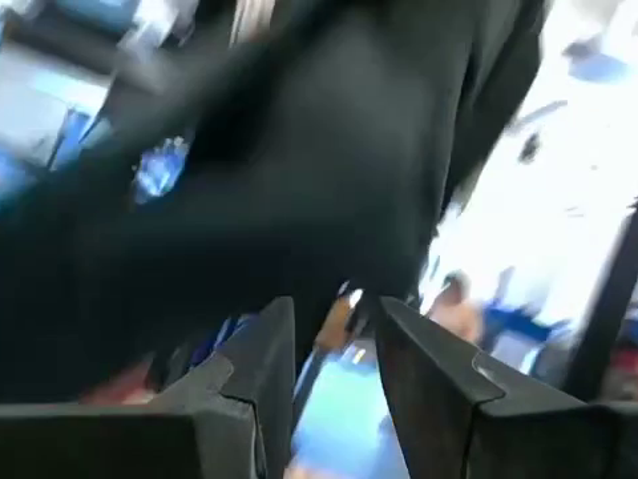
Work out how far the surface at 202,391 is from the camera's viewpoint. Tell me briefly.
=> The depth is 60 millimetres.
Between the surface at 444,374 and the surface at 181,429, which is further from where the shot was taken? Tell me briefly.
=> I think the surface at 444,374.
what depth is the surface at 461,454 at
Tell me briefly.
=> Approximately 63 millimetres.
